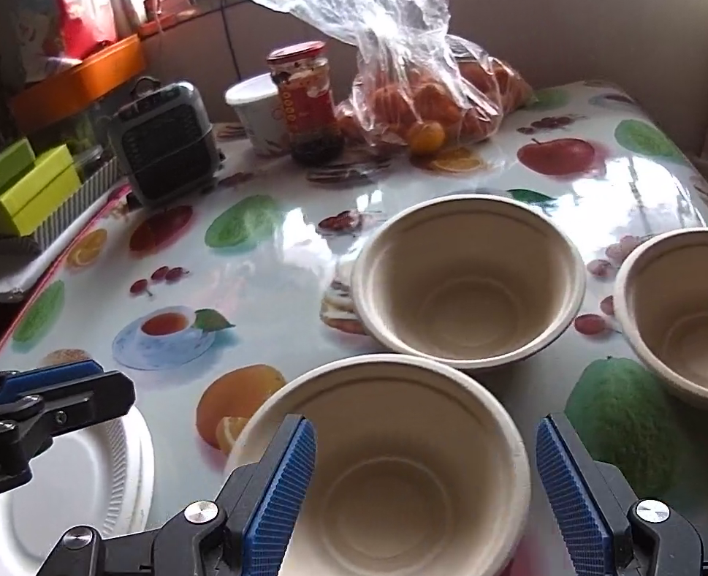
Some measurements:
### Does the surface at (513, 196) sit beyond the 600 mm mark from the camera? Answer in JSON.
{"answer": false}

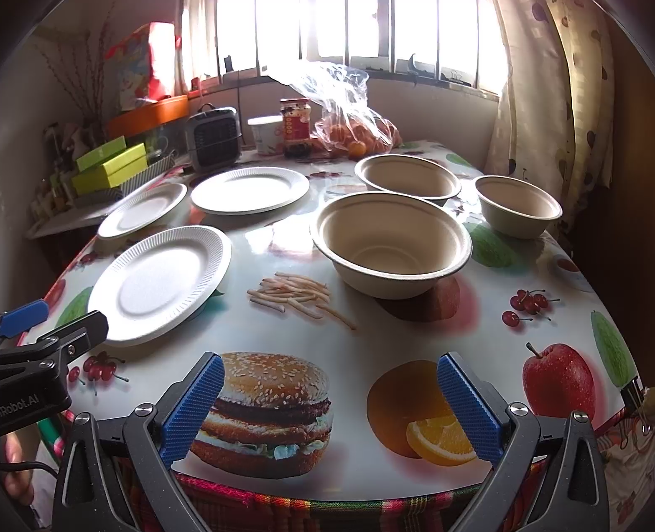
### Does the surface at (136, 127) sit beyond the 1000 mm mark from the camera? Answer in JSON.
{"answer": false}

